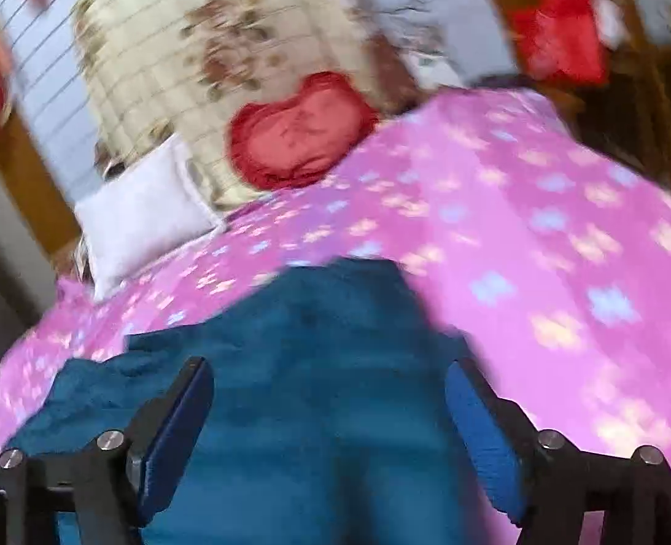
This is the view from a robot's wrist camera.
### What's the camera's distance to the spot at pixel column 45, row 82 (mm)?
1040 millimeters

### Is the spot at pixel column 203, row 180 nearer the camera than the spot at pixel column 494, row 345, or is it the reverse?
the spot at pixel column 494, row 345

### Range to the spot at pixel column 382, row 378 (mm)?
210 millimeters

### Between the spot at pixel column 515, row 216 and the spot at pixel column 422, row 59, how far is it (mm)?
878 millimeters

